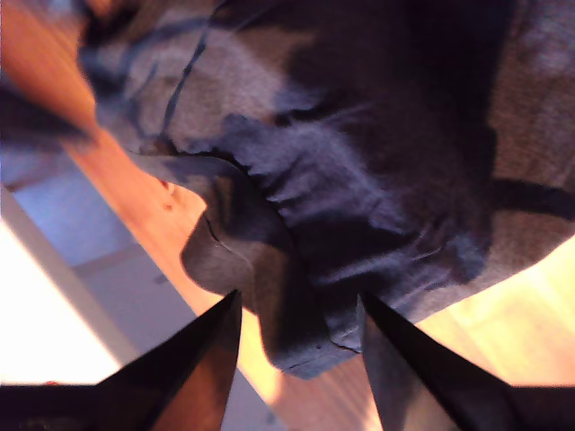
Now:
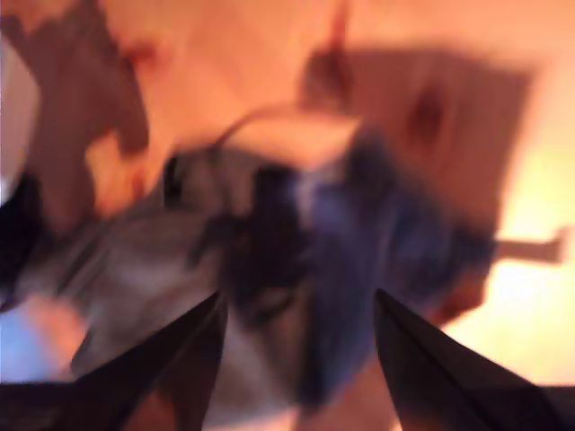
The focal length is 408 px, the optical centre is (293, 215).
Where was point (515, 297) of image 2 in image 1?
out of view
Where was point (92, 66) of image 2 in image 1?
out of view
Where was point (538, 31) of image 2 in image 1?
out of view
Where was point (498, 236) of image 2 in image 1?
out of view
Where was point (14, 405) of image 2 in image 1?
on the gripper
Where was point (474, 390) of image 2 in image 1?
on the gripper
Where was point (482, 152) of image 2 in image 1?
out of view
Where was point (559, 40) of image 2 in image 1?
out of view
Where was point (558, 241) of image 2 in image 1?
out of view
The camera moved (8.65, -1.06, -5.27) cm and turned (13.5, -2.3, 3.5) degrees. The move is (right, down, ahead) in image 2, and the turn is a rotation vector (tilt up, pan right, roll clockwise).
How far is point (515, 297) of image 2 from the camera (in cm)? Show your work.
Match in image 1: out of view, so can't triangulate
Depth by eye ≈ 20.3 cm
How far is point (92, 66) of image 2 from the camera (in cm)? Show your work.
Match in image 1: out of view, so can't triangulate
Depth by eye ≈ 29.0 cm
